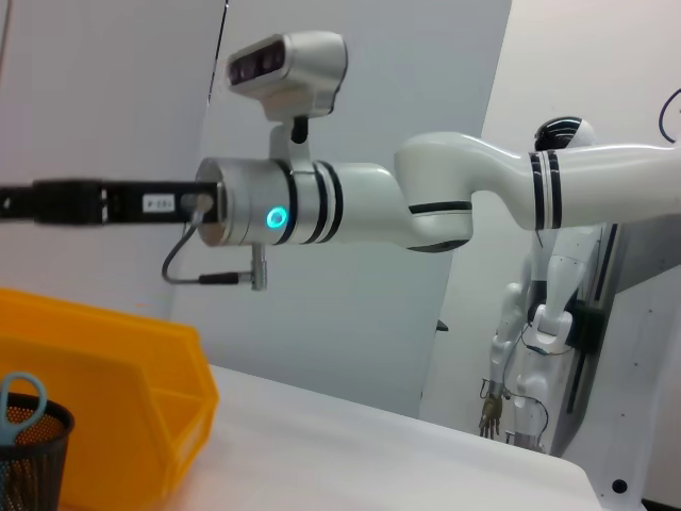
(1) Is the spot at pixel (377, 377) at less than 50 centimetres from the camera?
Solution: No
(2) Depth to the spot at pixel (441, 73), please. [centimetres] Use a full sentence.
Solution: From where the picture was taken, the spot at pixel (441, 73) is about 90.7 centimetres away.
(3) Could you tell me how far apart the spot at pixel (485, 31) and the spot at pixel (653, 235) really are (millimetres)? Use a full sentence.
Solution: The spot at pixel (485, 31) and the spot at pixel (653, 235) sit about 1262 millimetres from each other.
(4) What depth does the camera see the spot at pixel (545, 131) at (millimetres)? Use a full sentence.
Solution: Seen from the camera, the spot at pixel (545, 131) lies at a depth of 2041 millimetres.
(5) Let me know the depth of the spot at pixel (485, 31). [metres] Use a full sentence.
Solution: Seen from the camera, the spot at pixel (485, 31) lies at a depth of 0.906 metres.
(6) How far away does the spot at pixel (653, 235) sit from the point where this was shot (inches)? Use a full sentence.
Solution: In camera coordinates, the spot at pixel (653, 235) has a depth of 75.2 inches.
